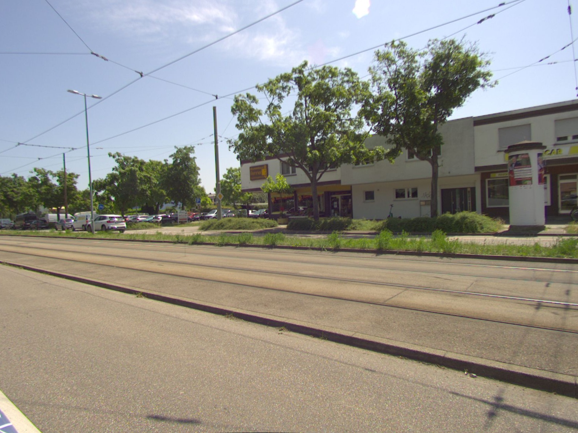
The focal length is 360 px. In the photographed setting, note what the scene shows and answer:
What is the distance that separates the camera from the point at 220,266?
986 centimetres

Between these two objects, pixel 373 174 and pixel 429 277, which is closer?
pixel 429 277

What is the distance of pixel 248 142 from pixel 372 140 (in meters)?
10.8

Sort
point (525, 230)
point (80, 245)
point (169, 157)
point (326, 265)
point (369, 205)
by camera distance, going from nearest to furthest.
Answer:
point (326, 265), point (525, 230), point (80, 245), point (369, 205), point (169, 157)

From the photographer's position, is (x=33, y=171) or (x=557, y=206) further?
(x=33, y=171)

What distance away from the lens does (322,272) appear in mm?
8316

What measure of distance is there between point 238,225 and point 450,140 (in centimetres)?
1662

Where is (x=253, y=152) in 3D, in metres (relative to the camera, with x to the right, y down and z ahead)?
(-2.46, -4.27, 24.40)

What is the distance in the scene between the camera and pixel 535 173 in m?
17.7

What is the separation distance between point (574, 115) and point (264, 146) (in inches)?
741

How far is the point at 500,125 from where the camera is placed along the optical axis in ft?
80.4

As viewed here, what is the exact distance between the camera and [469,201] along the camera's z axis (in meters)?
27.9

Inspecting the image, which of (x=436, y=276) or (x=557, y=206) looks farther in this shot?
(x=557, y=206)

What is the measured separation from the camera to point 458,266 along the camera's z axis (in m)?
8.78

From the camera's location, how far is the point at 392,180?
2871 cm

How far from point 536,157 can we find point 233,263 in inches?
610

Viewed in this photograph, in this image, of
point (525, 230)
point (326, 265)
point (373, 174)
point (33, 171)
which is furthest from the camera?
point (33, 171)

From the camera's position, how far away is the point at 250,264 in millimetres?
9885

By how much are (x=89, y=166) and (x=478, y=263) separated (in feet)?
82.8

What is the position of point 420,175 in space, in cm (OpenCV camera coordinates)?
(965, -292, 2744)

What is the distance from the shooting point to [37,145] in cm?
1918

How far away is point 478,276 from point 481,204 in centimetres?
2211

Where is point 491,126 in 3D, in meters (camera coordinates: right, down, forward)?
(13.21, -5.75, 24.79)
